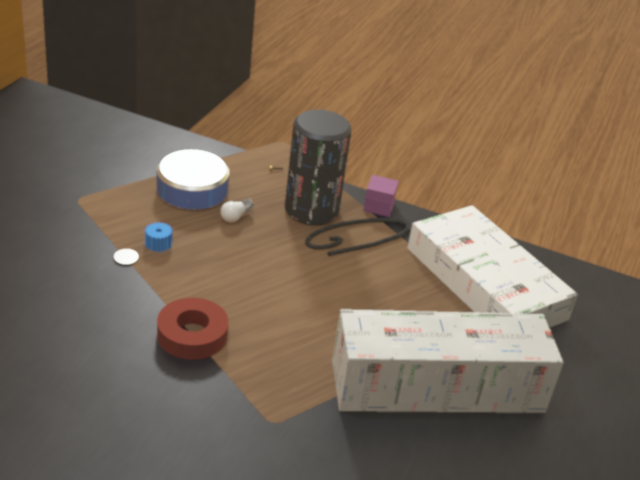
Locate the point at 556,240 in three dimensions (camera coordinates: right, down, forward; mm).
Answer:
(639, 1, 2599)

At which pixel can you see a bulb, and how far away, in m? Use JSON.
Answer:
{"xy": [235, 209], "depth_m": 1.102}

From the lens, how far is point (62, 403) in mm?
867

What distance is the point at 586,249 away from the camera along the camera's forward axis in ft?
8.469

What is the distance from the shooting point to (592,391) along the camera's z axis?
957 mm

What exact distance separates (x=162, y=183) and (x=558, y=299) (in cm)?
46.4

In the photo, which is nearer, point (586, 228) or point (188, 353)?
point (188, 353)

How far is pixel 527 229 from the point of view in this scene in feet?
8.616

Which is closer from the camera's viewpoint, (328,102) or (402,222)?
(402,222)

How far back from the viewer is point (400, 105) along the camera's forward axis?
122.66 inches

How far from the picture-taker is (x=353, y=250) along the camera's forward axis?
109.5cm

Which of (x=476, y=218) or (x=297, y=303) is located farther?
(x=476, y=218)

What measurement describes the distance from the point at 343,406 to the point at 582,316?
315mm

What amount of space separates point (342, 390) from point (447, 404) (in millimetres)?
103

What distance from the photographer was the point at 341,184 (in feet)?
3.648

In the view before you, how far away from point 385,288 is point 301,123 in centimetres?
20.6

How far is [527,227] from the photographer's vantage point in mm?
2634

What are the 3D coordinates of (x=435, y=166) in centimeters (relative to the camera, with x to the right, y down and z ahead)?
(34.0, -21.7, 283.7)
